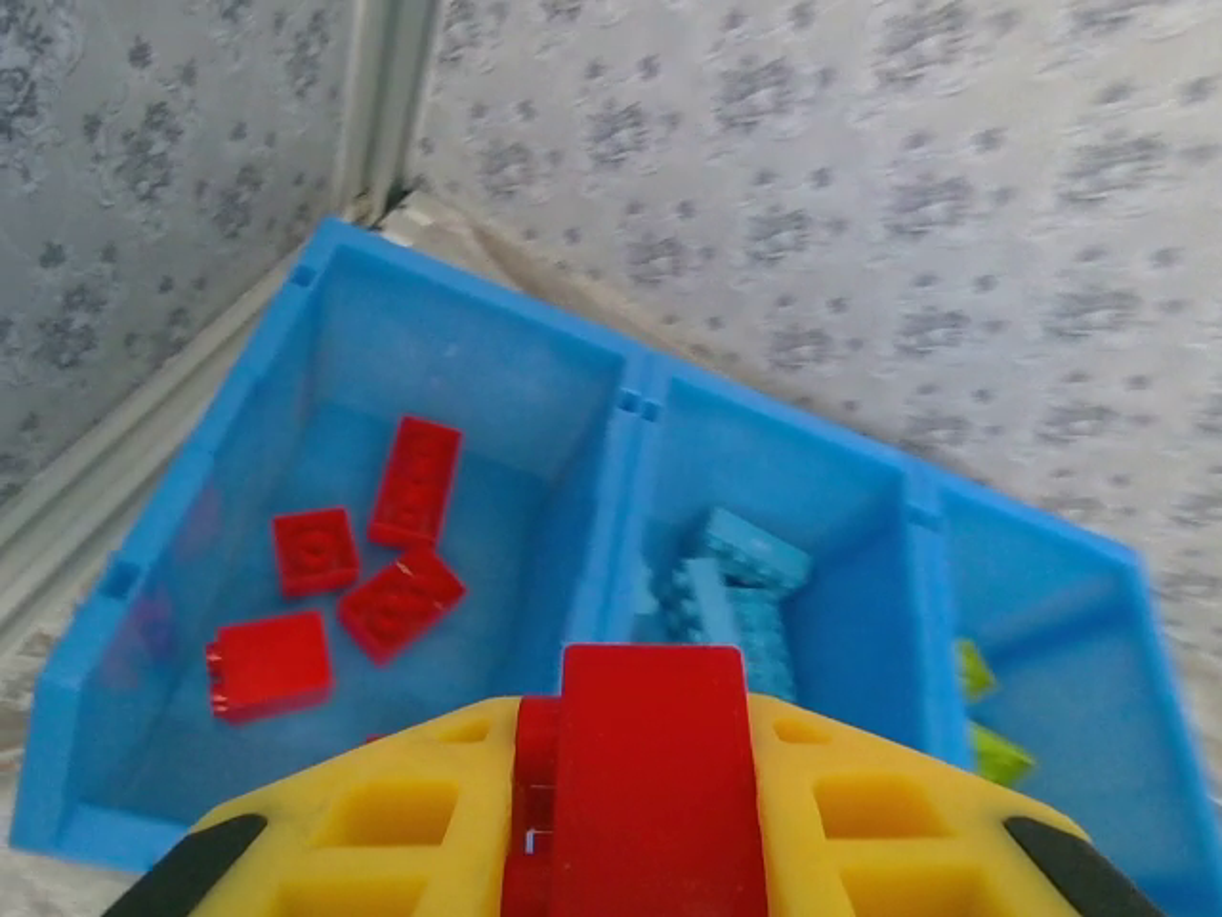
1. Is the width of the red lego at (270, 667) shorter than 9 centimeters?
Yes
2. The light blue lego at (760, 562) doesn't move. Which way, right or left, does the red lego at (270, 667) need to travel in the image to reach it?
right
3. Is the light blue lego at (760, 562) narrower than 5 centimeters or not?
Yes
